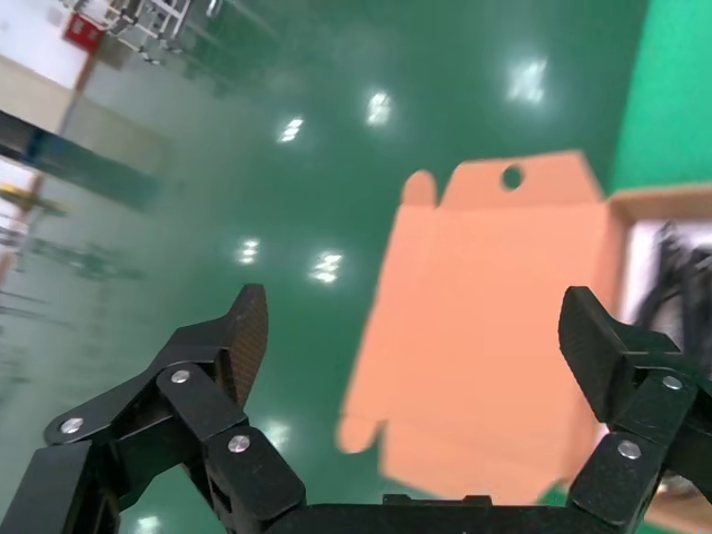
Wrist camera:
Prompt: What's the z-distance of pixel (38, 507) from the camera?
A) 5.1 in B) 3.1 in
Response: B) 3.1 in

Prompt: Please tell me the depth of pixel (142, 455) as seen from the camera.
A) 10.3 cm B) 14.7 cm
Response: A) 10.3 cm

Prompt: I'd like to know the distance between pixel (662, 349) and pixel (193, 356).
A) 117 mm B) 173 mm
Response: A) 117 mm

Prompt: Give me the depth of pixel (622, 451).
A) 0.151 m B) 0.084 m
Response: B) 0.084 m

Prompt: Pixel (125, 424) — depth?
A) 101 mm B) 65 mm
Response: A) 101 mm

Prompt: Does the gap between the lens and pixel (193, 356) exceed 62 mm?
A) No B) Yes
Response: B) Yes

